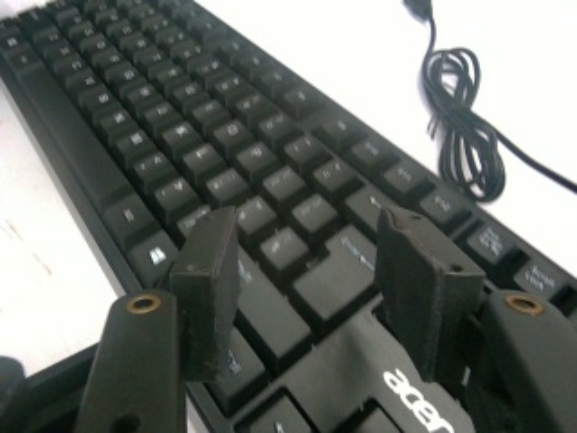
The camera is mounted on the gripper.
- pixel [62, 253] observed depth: 16.4 centimeters
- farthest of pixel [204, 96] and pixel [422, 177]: pixel [204, 96]
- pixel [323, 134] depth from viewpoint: 17.9 centimeters
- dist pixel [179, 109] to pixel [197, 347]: 14.8 centimeters
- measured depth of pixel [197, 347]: 7.4 centimeters
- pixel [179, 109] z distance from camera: 19.3 centimeters
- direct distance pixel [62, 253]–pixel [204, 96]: 9.8 centimeters
